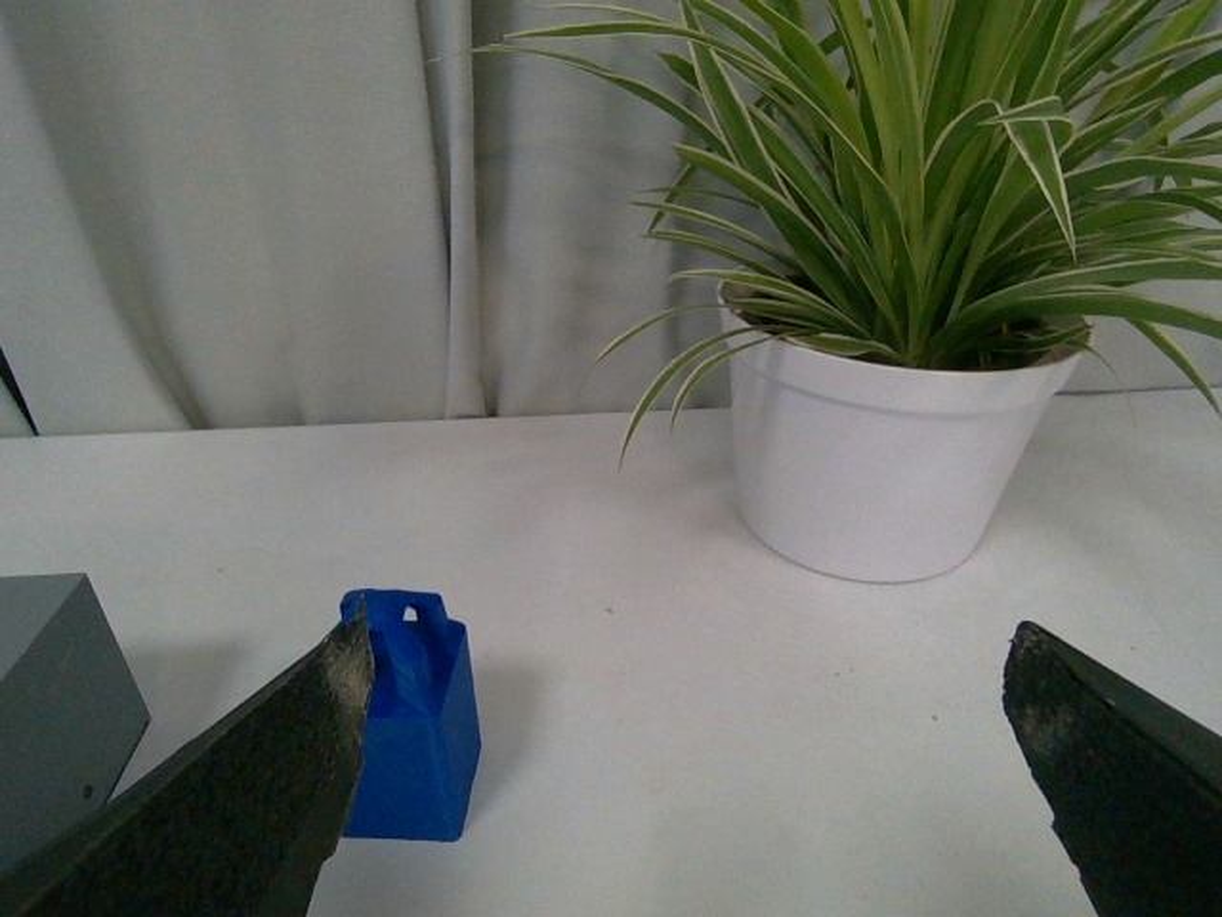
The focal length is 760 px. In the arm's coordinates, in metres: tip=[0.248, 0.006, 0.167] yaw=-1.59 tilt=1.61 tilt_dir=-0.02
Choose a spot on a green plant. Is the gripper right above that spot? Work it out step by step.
Green plant: pixel (913, 211)
Where the gripper would land: below the picture
Error right in the picture: about 0.123 m
Error up in the picture: about 0.269 m
Picture right, in the arm's axes = (cos(yaw), sin(yaw)) = (cos(-1.59), sin(-1.59)) = (-0.019, -1.000)
Picture up, in the arm's axes = (-sin(yaw), cos(yaw)) = (1.000, -0.019)
Move = error right * picture right + error up * picture up = 0.123 * (-0.019, -1.000) + 0.269 * (1.000, -0.019) = (0.267, -0.128) m
New position = tip + move = (0.248, 0.006) + (0.267, -0.128) = (0.515, -0.122) m
Length of the move = sqrt(0.267^2 + (-0.128)^2) = 0.296 m
Lined up (within 0.02 m)? 0.296 >= 0.02, so no
